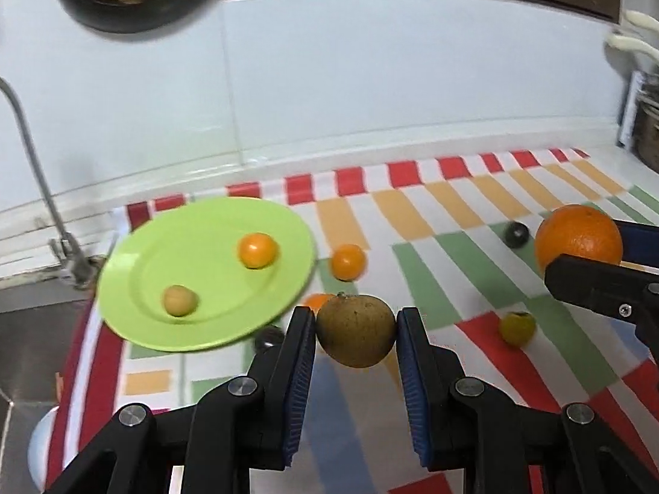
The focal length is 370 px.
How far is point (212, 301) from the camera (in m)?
0.30
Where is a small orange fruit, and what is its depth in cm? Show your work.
Location: (258, 250)
Edges: (237, 251), (278, 251)
Apparent span = 278 - 237 = 41 px
Physical span ≈ 3.8 cm
Depth = focal length × physical span / apparent span = 370 × 3.8 / 41 = 34.3 cm
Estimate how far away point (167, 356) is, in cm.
25.3
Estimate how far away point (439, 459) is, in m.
0.07
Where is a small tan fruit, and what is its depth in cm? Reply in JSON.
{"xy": [180, 300], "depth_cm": 27.2}
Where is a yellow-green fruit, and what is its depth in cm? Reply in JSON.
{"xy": [518, 328], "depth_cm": 24.8}
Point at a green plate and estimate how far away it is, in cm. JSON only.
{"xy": [149, 285], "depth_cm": 31.1}
